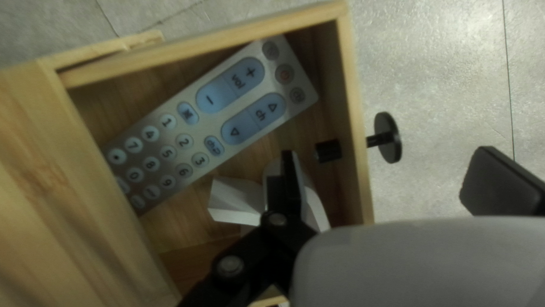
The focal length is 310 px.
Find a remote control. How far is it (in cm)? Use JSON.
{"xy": [222, 102], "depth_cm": 17.2}
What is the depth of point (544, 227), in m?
0.079
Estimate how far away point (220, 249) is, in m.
0.228
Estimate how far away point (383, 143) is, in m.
0.173
